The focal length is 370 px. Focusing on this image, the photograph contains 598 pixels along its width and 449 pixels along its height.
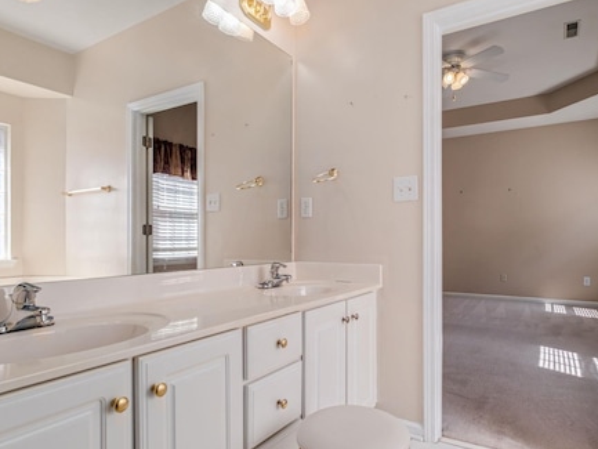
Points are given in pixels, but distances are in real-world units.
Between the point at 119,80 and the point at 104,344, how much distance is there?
0.93 meters

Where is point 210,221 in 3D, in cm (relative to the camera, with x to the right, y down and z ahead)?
(-41, -1, 180)

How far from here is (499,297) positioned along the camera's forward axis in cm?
561

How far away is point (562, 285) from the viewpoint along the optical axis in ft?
17.0

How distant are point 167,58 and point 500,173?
217 inches

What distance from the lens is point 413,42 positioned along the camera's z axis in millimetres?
1884

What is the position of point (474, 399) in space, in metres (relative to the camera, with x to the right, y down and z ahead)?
(1.08, 1.08, 2.20)

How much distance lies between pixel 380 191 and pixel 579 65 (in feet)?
11.5

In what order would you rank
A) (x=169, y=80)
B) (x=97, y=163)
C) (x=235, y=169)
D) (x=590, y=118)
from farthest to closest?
(x=590, y=118)
(x=235, y=169)
(x=169, y=80)
(x=97, y=163)

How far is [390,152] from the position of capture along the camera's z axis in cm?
193

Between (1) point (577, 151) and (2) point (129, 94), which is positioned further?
(1) point (577, 151)

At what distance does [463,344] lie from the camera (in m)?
3.33

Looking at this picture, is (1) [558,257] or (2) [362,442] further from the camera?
(1) [558,257]

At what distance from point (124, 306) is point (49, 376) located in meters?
0.67

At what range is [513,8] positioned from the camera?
168 centimetres

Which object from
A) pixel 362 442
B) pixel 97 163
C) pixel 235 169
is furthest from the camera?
pixel 235 169

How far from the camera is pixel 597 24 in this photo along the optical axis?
3.03 m

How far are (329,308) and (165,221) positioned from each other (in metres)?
0.77

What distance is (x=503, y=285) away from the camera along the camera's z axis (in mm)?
5628

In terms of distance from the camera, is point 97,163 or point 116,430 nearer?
point 116,430

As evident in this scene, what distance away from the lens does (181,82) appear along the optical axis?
167cm

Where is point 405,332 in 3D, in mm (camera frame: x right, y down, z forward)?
(545, 550, 1856)

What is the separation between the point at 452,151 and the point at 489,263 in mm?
1926
